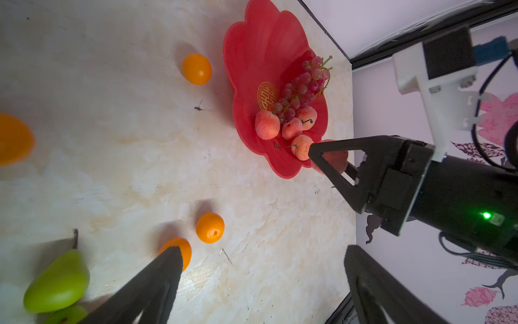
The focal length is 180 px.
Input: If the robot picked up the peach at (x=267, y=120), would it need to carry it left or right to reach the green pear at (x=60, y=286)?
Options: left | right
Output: left
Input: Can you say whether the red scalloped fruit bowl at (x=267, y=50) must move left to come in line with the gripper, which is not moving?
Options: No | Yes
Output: Yes
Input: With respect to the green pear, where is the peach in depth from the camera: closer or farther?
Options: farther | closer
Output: farther
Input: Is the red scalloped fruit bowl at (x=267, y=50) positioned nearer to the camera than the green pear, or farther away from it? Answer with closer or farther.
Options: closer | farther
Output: farther
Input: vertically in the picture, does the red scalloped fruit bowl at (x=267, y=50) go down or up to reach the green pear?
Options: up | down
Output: down
